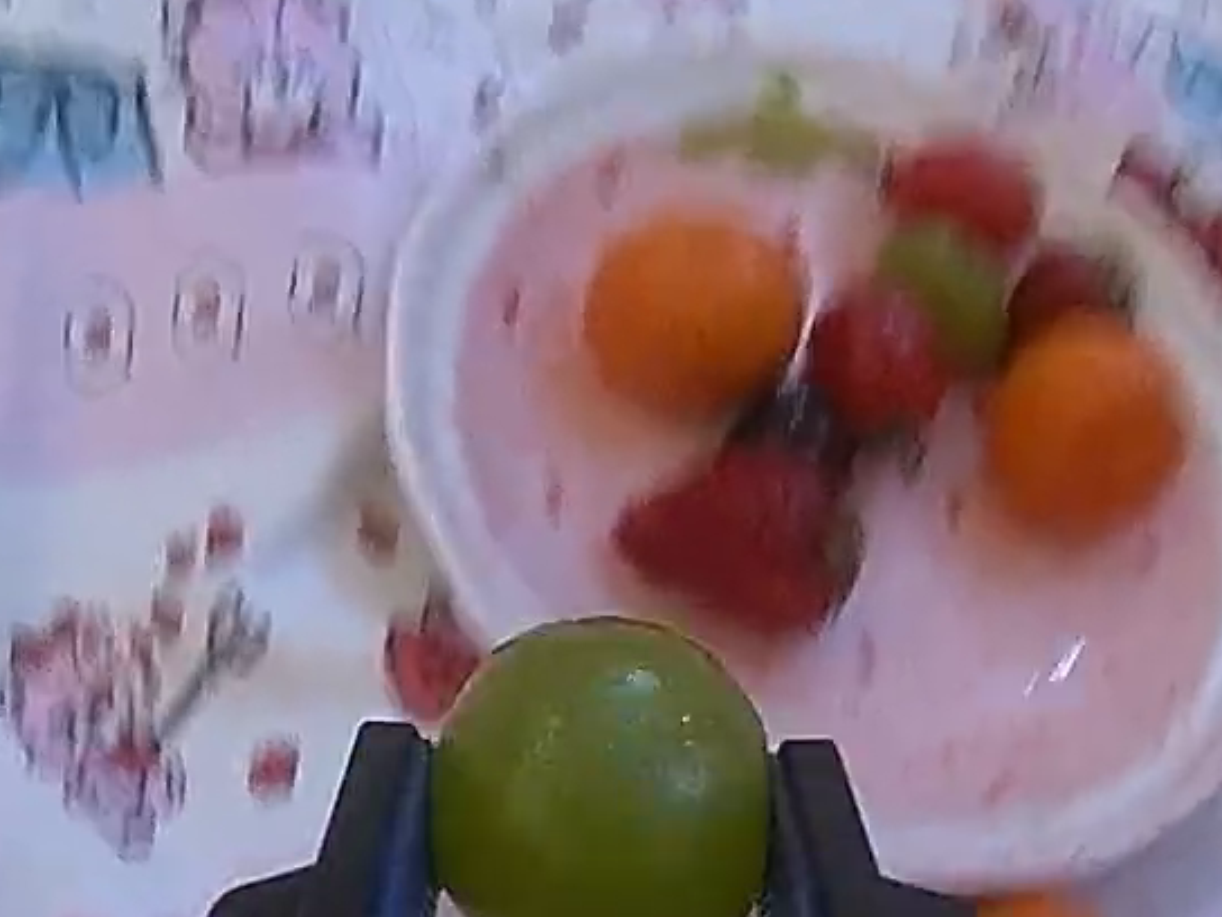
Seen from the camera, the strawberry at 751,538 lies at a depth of 24.8 cm.
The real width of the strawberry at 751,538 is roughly 3.9 cm.
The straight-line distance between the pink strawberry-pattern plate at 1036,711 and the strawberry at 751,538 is 7.3 cm.
